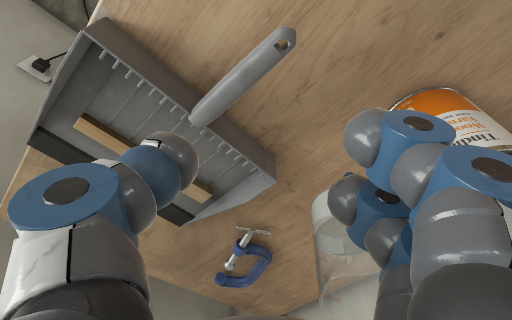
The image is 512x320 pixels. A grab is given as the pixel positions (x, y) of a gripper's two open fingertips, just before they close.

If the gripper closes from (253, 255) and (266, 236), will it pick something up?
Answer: Yes

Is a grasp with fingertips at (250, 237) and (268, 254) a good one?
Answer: No

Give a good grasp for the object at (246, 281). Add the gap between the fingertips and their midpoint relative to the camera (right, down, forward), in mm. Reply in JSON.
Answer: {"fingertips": [[226, 252], [273, 260]], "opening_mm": 90, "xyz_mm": [-10, 179, 521]}

